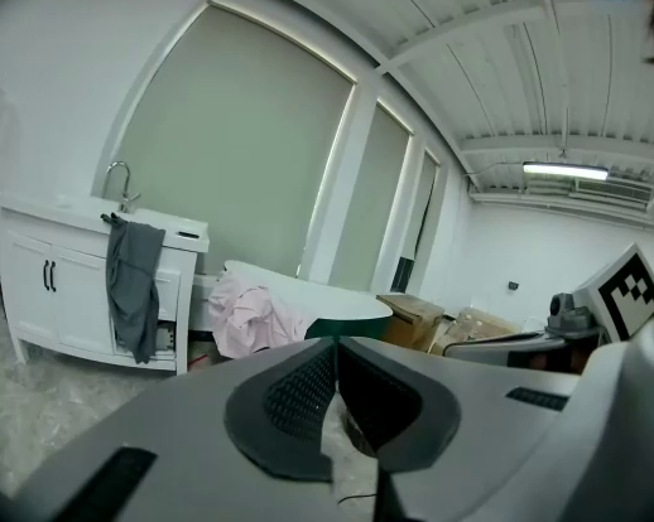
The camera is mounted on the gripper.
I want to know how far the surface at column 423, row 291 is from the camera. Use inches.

104.4

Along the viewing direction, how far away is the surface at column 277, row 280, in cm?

134.0

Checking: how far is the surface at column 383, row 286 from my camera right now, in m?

2.142

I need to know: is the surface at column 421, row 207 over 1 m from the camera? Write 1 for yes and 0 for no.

1

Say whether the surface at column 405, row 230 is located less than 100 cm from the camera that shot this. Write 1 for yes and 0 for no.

0

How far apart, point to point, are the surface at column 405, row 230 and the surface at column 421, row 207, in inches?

32.1

